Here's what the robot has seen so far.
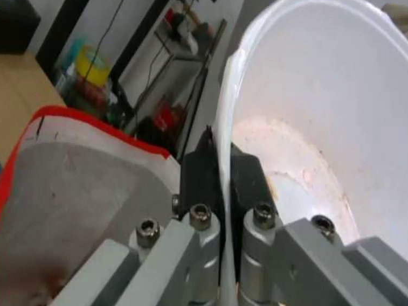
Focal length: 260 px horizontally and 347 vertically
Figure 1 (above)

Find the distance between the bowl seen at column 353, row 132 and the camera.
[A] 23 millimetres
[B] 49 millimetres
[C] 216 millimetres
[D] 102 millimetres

C

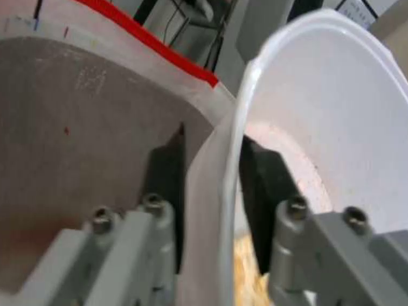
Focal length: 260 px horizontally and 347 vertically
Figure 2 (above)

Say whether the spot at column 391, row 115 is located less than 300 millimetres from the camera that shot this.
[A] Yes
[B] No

A

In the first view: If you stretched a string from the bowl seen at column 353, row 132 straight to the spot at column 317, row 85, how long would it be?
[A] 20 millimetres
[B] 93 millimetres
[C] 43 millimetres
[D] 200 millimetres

C

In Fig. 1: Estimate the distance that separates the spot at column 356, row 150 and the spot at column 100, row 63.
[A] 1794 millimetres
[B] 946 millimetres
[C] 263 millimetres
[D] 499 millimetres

B

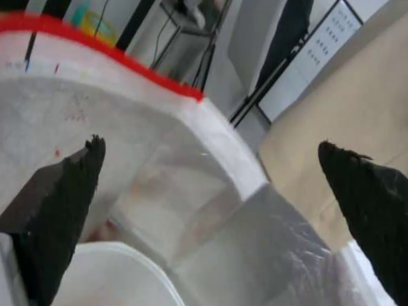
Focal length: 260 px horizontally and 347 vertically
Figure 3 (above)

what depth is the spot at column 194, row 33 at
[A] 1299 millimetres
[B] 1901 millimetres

B

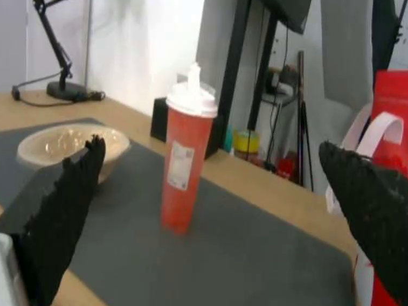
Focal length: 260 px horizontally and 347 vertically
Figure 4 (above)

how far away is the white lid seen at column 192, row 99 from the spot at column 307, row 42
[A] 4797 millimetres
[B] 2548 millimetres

B

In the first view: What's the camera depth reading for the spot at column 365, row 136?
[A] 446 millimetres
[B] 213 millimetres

B

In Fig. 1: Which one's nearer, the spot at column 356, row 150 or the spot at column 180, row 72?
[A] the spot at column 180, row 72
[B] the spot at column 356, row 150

B

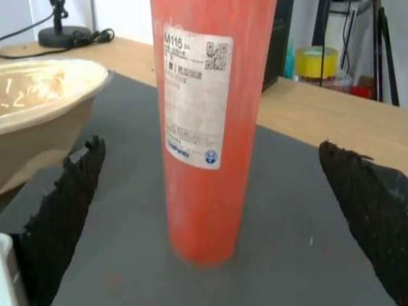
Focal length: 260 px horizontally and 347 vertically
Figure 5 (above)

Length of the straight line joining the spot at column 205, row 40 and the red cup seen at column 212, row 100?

25 millimetres.

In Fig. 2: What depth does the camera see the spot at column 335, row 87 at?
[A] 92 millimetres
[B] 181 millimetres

B

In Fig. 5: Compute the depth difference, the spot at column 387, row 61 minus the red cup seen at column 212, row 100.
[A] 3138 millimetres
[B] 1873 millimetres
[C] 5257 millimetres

B

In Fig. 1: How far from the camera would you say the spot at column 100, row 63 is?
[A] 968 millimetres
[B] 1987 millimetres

A

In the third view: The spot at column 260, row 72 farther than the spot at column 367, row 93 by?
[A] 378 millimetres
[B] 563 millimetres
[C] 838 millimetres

C

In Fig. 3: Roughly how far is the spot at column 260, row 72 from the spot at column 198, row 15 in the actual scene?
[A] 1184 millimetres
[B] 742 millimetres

B

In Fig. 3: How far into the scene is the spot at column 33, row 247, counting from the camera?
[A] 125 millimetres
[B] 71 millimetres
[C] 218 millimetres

B

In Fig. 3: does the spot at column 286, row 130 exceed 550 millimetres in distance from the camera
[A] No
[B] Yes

B

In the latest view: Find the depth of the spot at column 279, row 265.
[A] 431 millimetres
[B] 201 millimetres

B

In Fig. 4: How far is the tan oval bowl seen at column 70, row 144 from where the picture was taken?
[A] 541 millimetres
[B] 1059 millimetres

A

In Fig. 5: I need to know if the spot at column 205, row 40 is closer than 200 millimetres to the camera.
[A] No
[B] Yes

B

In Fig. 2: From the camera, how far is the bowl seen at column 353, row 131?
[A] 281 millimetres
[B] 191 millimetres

B

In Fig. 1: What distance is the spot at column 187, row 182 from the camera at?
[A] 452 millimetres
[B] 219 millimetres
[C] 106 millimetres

C

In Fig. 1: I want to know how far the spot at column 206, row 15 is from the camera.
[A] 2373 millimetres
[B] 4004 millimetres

A

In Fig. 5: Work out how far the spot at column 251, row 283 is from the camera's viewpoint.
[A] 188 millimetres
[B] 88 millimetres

A

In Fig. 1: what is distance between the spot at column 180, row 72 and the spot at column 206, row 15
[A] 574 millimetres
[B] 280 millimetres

A

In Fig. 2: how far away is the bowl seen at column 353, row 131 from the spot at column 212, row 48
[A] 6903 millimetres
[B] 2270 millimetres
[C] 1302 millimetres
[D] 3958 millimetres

B

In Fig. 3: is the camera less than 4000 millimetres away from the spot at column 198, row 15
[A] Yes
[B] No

A

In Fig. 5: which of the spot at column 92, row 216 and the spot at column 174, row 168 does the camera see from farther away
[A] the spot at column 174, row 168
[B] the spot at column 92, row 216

B

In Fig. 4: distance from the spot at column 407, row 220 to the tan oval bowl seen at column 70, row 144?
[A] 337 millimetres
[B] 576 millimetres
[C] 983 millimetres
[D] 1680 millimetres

B

